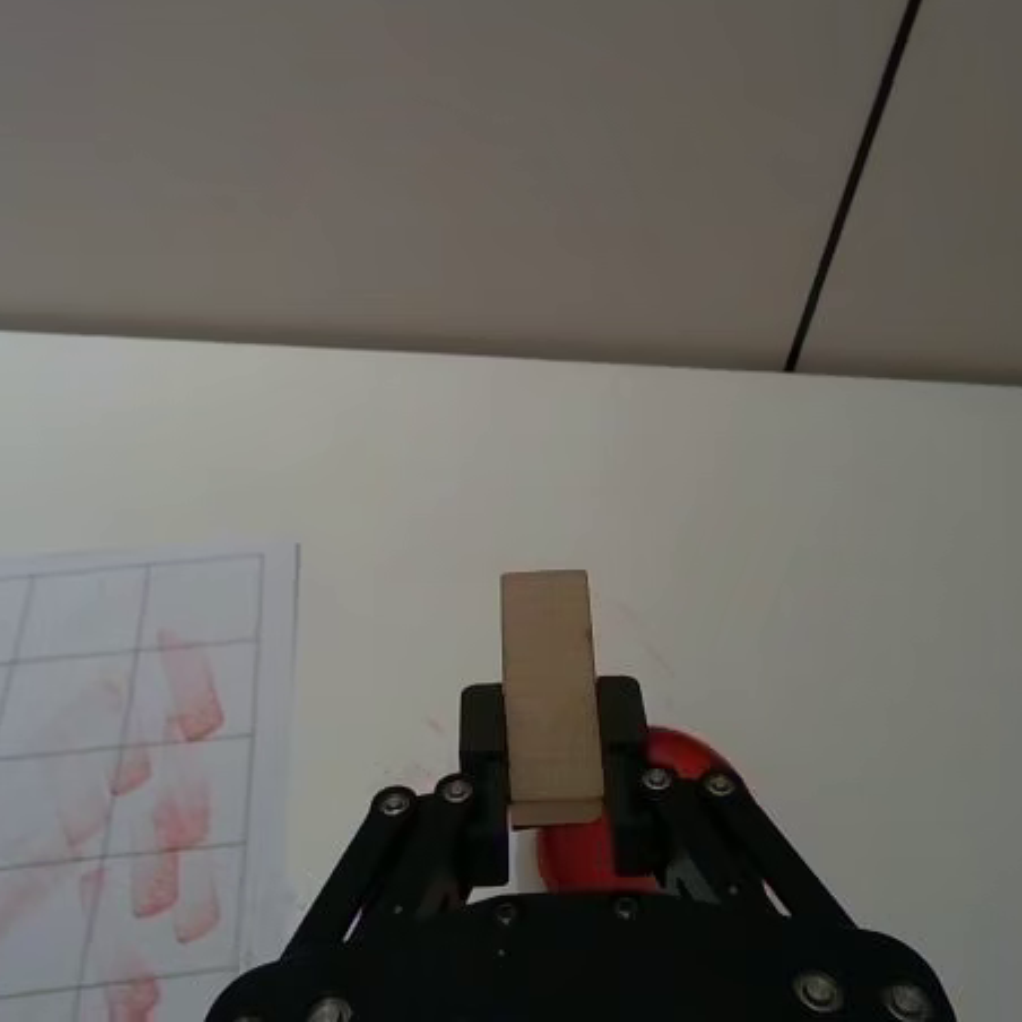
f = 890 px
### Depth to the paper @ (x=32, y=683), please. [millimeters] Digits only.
291

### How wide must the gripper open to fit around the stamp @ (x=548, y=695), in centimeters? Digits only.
1.7

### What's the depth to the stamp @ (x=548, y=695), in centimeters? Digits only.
17.0

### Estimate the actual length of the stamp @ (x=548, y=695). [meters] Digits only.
0.049

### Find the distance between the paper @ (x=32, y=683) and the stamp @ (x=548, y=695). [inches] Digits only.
8.2

